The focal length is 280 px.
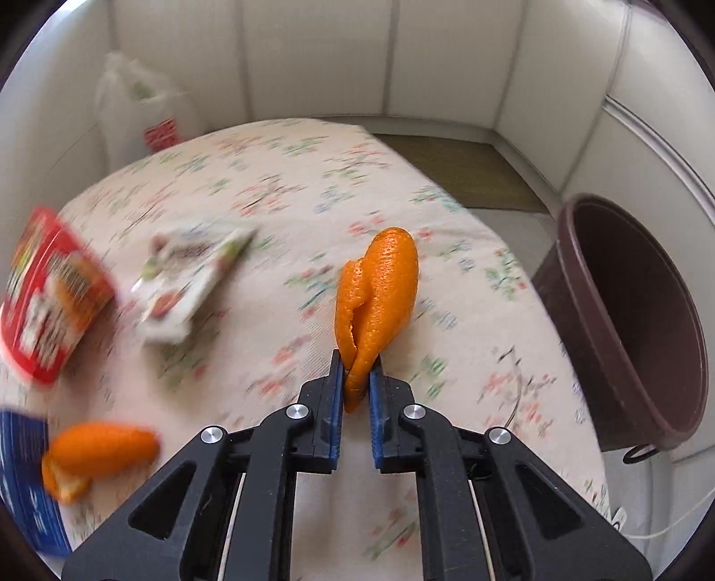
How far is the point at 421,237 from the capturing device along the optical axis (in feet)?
0.580

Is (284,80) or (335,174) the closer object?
(335,174)

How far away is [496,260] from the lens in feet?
0.569

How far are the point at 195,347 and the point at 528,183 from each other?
94.2 cm

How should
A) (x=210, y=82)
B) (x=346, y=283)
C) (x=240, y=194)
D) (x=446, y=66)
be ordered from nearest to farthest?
(x=346, y=283) → (x=240, y=194) → (x=210, y=82) → (x=446, y=66)

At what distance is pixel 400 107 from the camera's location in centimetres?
70.2

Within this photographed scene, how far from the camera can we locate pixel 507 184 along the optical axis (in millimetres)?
700

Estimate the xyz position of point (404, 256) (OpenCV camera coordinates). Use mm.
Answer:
(22, -16, 127)

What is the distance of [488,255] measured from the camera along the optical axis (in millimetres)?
175

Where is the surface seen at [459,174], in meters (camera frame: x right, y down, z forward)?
(0.285, -0.329, 0.693)

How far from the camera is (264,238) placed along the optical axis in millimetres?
168

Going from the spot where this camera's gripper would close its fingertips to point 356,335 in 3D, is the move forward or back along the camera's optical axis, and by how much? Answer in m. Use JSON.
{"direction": "back", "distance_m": 0.019}

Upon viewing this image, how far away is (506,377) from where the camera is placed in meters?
0.126

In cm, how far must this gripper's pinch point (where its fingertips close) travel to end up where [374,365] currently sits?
2.4

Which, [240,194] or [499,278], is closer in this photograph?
[499,278]

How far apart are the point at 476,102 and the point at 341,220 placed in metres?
0.855

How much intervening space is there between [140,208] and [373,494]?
0.929 feet

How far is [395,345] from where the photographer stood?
0.134 meters

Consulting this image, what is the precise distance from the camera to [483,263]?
17.0 cm

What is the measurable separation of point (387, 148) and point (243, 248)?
0.624 feet

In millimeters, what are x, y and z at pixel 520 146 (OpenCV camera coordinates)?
(506, -453, 663)

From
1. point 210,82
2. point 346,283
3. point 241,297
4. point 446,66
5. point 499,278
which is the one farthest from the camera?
point 446,66

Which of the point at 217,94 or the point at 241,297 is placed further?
the point at 217,94

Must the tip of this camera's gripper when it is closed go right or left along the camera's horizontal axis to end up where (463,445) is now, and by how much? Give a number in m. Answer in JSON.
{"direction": "right", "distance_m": 0.031}

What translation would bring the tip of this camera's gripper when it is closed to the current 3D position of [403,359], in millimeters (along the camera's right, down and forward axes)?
(21, -4, 1)

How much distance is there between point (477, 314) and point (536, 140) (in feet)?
2.520

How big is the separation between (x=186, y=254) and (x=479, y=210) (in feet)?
2.096
